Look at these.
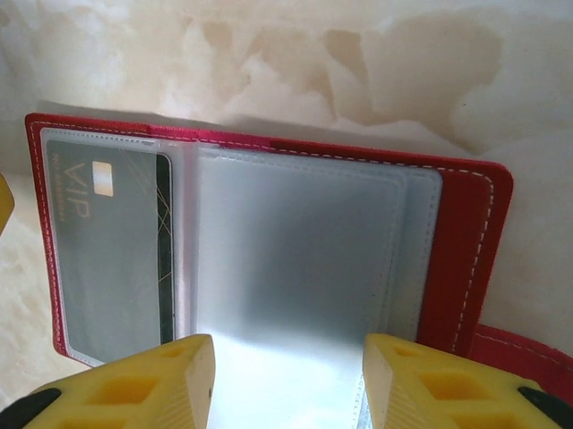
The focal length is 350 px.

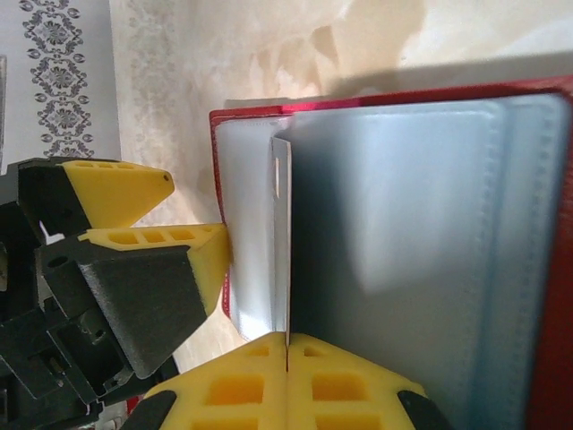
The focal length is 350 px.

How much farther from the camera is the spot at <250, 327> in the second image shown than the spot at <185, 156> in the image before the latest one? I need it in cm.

4.1 cm

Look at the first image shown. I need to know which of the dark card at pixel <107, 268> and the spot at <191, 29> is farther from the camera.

the dark card at pixel <107, 268>

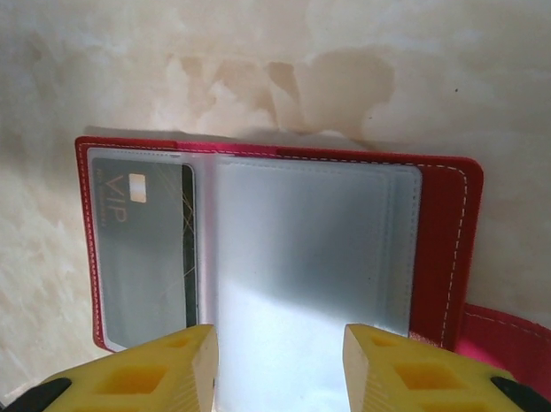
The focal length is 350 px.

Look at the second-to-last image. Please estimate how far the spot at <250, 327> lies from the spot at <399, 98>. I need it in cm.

10.8 cm

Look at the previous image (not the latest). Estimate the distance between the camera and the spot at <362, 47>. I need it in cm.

8.8 cm

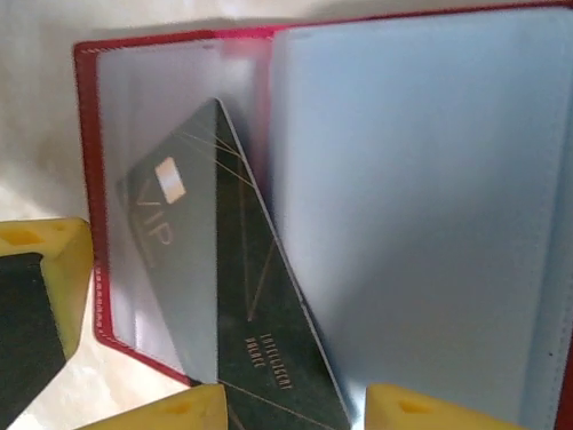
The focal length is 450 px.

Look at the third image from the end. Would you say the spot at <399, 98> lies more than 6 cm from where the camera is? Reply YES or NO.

YES

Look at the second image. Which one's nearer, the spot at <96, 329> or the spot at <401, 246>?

the spot at <401, 246>

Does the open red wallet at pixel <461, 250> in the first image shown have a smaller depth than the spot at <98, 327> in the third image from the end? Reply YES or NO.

YES

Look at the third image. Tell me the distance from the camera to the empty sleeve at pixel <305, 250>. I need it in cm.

11.4 cm

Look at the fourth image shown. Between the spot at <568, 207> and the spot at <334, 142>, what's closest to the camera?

the spot at <568, 207>

